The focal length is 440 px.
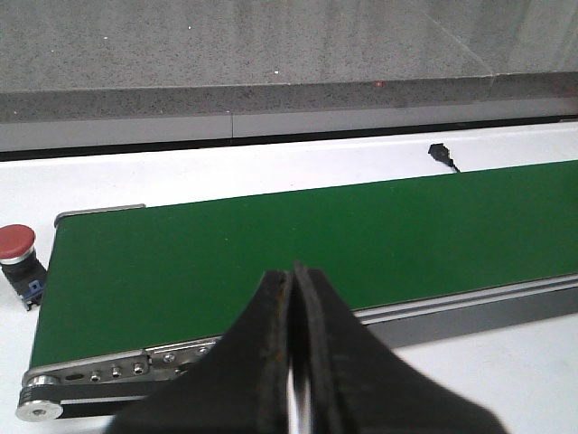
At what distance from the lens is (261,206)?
0.436 meters

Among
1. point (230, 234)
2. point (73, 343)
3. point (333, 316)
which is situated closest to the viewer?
point (333, 316)

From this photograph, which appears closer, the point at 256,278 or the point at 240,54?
the point at 256,278

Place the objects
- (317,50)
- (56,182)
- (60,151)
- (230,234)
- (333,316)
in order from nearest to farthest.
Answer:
(333,316), (230,234), (56,182), (60,151), (317,50)

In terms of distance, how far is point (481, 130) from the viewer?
69.4 cm

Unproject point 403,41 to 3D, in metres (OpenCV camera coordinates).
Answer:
(0.176, -0.242, 0.692)

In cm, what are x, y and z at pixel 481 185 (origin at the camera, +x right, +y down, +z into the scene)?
(20.6, -1.2, 47.9)

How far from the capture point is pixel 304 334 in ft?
0.331

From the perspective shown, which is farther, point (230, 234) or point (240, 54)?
point (240, 54)

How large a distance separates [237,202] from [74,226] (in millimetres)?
149

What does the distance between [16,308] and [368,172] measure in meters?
0.427

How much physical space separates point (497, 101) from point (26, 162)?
2.191ft

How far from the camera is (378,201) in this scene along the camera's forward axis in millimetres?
452

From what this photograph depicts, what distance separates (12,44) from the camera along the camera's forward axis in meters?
0.595

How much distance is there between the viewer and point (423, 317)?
38.1 centimetres

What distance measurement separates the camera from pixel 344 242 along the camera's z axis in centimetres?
40.7

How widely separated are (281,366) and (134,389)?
280 mm

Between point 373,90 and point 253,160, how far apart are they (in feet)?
0.617

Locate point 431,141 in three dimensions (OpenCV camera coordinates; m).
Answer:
(0.211, -0.083, 0.664)

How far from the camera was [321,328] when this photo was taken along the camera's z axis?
0.085 metres

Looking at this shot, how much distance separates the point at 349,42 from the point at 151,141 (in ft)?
1.076

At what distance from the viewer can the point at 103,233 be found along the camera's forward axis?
397 mm
